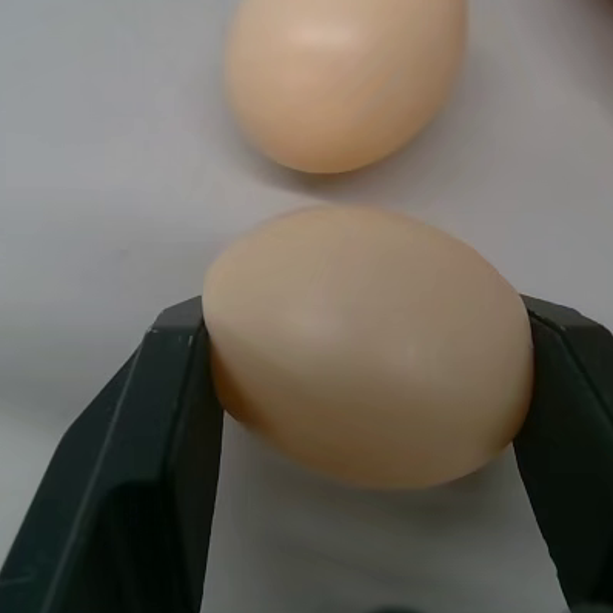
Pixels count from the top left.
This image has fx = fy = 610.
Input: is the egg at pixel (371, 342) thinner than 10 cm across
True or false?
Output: True
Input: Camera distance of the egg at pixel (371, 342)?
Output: Roughly 2.9 in.
